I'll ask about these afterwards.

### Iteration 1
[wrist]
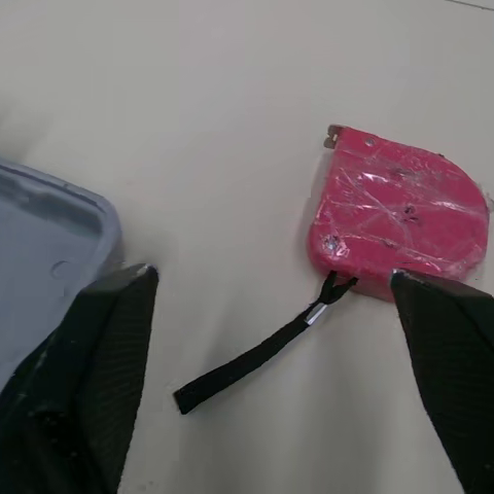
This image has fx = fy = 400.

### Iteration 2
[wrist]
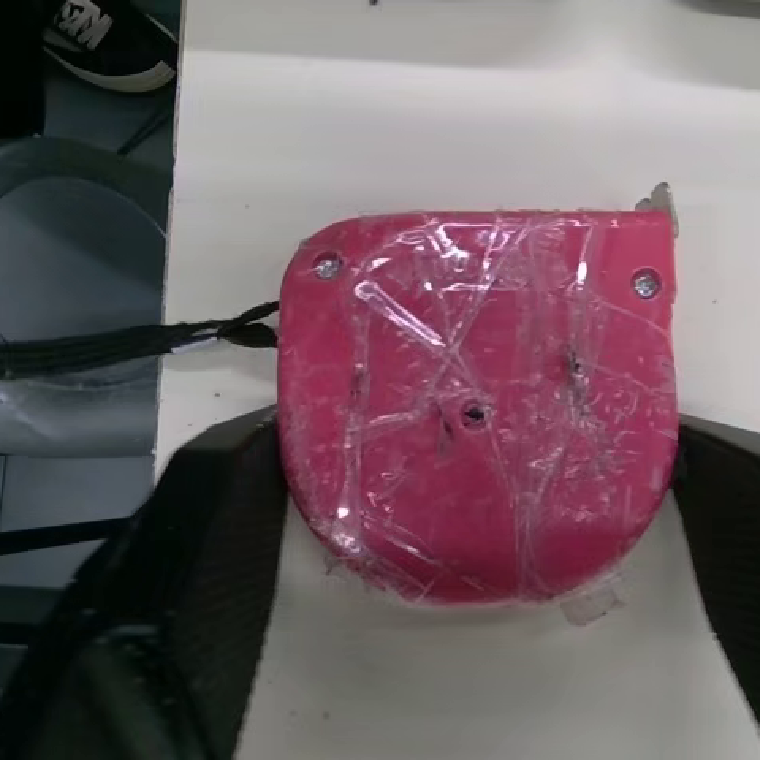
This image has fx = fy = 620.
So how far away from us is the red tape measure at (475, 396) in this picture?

0.084 metres

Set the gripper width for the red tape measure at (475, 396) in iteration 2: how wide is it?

0.055 metres

